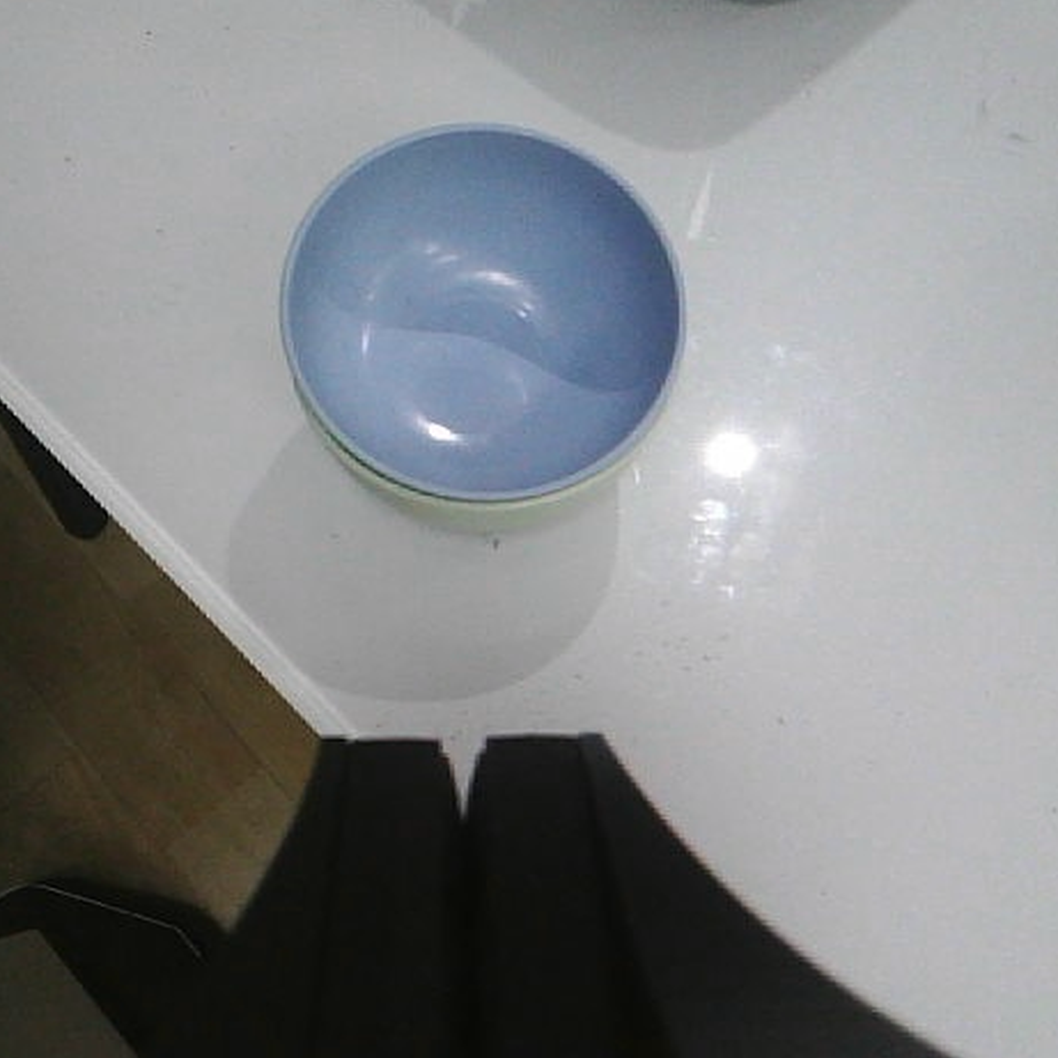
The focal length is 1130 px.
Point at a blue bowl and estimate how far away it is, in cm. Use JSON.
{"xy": [483, 324], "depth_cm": 43.5}
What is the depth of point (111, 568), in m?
1.279
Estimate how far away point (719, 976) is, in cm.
7.7
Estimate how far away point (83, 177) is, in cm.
50.3
